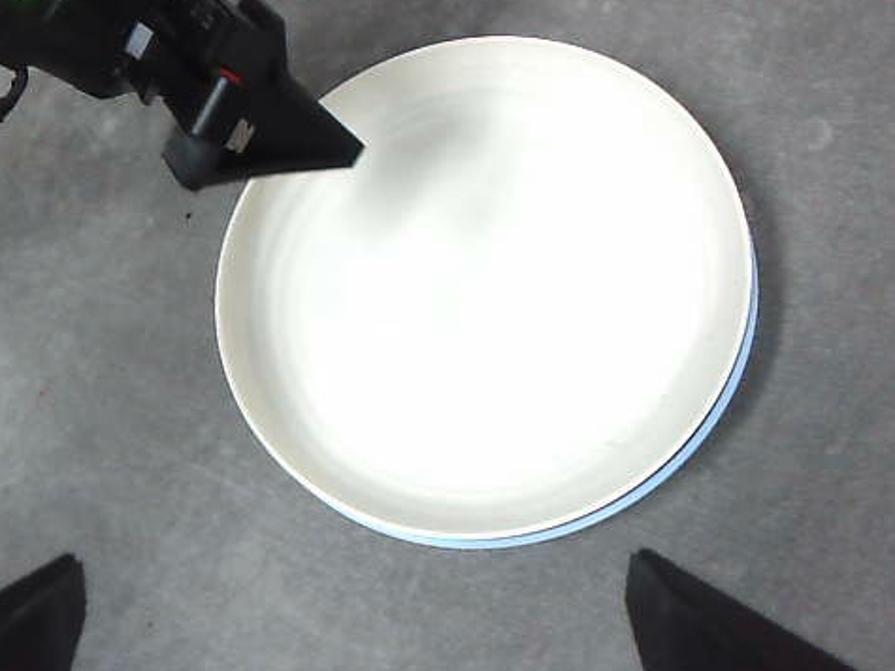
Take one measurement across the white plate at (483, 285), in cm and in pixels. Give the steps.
Real size ~ 20.7 cm
Opposite edges: (314, 494), (668, 95)
Size in pixels = sqrt((668 - 314)**2 + (494 - 95)**2) = 533 px
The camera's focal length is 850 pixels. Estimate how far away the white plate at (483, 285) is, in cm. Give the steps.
Depth = focal length * real size / size in pixels = 850 * 20.7 / 533 = 33.0 cm
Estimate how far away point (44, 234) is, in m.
0.43
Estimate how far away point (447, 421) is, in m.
0.34
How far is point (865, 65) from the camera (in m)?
0.34
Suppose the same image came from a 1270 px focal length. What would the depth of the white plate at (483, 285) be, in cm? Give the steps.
Depth = focal length * real size / size in pixels = 1270 * 20.7 / 533 = 49.3 cm
